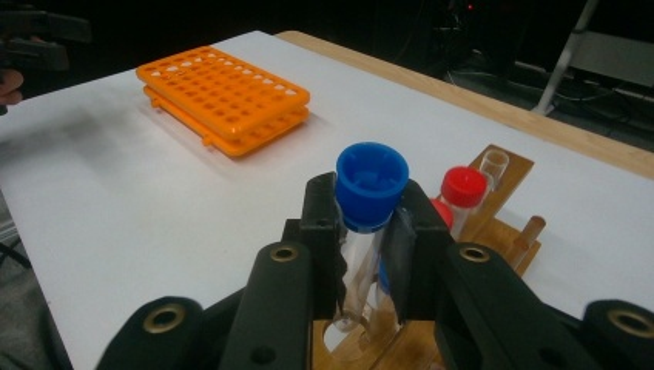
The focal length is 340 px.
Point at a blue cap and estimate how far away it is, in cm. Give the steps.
Position in the image: (370, 165)
Edges: (368, 232), (374, 143)
Span in pixels = √((374 - 368)² + (232 - 143)²) = 89 px
True span ≈ 2.3 cm
Depth = focal length × true span / span in pixels = 340 × 2.3 / 89 = 8.8 cm
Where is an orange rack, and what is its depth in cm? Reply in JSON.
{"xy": [235, 104], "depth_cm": 40.2}
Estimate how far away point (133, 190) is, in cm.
35.8
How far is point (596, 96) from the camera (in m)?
1.696
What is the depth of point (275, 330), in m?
0.050
